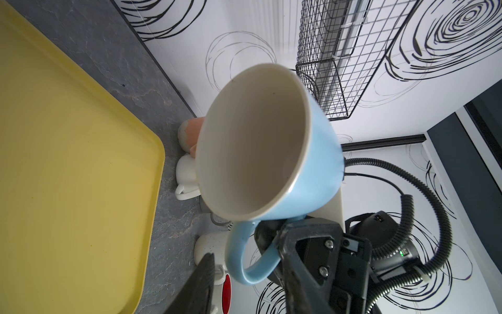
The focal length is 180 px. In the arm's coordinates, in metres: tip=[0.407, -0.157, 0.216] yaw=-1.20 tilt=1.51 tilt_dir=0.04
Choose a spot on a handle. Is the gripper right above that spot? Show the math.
Handle: pixel (236, 261)
Where the gripper would land: (238, 262)
Error right in the picture ≈ -0.003 m
Error up in the picture ≈ -0.001 m
Picture right, in the arm's axes = (cos(yaw), sin(yaw)) = (cos(-1.20), sin(-1.20)) = (0.362, -0.932)
Picture up, in the arm's axes = (-sin(yaw), cos(yaw)) = (0.932, 0.362)
Move = error right × picture right + error up × picture up = -0.003 × (0.362, -0.932) + (-0.001) × (0.932, 0.362) = (-0.002, 0.002) m
Goal = tip + move = (0.407, -0.157) + (-0.002, 0.002) = (0.405, -0.155) m
Distance to move = √((-0.002)² + 0.002²) = 0.003 m
Lined up (within 0.02 m)? 0.003 < 0.02, so yes
